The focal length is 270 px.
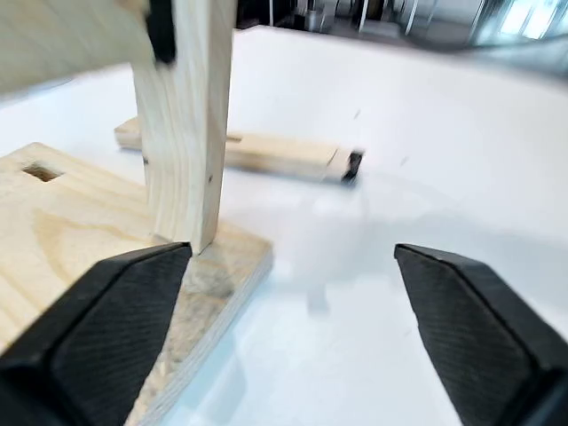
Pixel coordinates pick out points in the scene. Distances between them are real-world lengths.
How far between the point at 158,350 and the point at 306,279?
107 mm

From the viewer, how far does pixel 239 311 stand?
15.7 centimetres

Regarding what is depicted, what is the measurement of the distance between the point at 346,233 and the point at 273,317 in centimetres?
8.6

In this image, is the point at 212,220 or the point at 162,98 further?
the point at 212,220

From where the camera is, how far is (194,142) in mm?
129

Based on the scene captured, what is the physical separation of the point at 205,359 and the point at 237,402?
0.027 m

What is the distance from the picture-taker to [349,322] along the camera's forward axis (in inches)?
6.10

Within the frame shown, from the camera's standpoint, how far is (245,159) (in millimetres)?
249

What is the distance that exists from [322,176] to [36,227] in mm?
203

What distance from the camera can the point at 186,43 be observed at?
0.103m

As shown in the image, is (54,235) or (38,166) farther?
(38,166)

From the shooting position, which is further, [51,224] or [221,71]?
[51,224]

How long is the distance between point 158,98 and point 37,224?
0.105 metres

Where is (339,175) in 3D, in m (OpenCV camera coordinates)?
(0.045, -0.052, 0.244)

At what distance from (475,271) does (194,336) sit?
0.384 feet

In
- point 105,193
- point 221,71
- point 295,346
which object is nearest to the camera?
point 221,71

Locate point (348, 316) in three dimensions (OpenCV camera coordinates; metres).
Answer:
(0.034, 0.049, 0.158)

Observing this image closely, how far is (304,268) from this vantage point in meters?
0.179

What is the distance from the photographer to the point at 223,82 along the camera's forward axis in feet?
0.395

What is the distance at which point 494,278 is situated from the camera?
0.063m

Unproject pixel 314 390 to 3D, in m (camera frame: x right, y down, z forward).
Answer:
(0.012, 0.077, 0.131)

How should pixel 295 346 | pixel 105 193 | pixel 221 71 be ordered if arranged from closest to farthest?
pixel 221 71 → pixel 295 346 → pixel 105 193

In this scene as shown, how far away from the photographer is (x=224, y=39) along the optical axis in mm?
108
